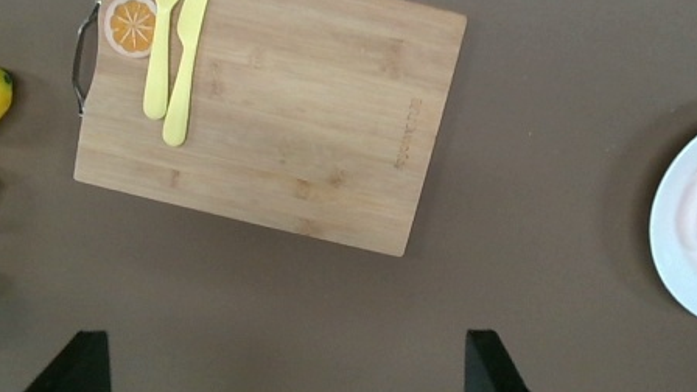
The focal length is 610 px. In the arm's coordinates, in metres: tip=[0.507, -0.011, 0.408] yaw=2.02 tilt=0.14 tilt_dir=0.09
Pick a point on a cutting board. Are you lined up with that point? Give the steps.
Cutting board: at (324, 78)
Going straight down, the gripper lands at: (336, 89)
Offset right in the picture ≈ -0.010 m
Offset up in the picture ≈ 0.011 m
Picture right, in the arm's axes = (cos(yaw), sin(yaw)) = (cos(2.02), sin(2.02)) = (-0.434, 0.901)
Picture up, in the arm's axes = (-sin(yaw), cos(yaw)) = (-0.901, -0.434)
Move = offset right · picture right + offset up · picture up = -0.010 · (-0.434, 0.901) + 0.011 · (-0.901, -0.434) = (-0.006, -0.014) m
Target = tip + move = (0.507, -0.011) + (-0.006, -0.014) = (0.501, -0.025) m
Distance to move = √((-0.006)² + (-0.014)²) = 0.015 m
Lined up (within 0.02 m)? 0.015 < 0.02, so yes
